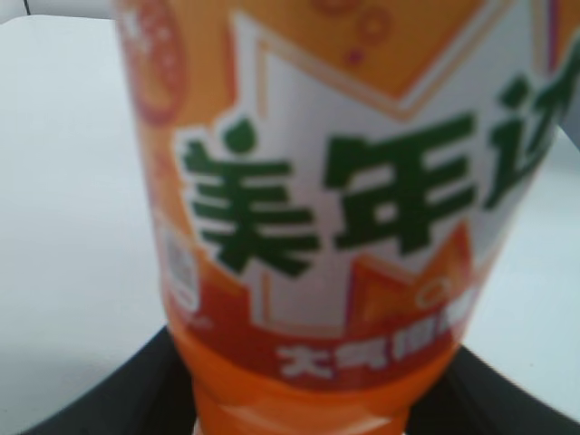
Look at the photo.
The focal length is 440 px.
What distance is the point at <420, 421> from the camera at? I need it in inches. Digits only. 3.8
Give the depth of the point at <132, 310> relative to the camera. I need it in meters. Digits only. 0.216
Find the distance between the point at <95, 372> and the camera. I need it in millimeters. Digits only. 189
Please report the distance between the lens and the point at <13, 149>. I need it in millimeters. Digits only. 324
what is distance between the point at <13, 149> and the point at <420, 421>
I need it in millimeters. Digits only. 333
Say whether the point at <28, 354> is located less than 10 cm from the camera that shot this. Nope.
